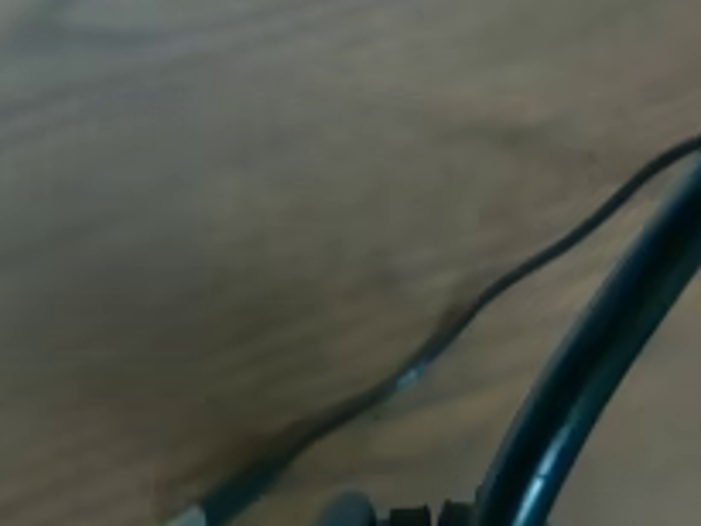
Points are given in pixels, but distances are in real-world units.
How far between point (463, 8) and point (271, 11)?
8.3cm

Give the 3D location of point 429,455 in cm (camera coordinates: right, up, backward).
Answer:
(2.7, -6.4, -37.8)

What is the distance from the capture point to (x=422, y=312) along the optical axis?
40.3 centimetres

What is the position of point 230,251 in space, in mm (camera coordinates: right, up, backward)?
(-44, 5, -426)

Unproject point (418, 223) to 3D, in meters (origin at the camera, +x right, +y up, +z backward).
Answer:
(0.026, 0.015, -0.420)

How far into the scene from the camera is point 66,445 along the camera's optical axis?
400 millimetres

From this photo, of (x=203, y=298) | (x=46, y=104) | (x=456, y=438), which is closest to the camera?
(x=456, y=438)

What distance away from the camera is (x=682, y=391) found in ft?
1.231

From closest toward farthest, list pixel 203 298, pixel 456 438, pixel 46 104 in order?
pixel 456 438, pixel 203 298, pixel 46 104

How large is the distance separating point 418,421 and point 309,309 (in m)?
0.059

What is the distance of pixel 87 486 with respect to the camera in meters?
0.392

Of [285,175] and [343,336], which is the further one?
[285,175]

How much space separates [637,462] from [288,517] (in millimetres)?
116

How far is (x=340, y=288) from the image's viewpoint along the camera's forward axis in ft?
1.353

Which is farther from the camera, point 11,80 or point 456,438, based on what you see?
point 11,80

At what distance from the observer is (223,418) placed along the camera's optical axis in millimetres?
396

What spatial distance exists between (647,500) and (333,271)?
138mm

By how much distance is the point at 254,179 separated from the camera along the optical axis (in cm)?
44.0

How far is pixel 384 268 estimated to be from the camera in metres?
0.414

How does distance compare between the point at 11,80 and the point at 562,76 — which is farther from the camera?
the point at 11,80

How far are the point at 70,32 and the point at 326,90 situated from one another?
0.400ft

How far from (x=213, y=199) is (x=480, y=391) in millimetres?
130

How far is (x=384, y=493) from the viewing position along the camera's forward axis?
0.375m
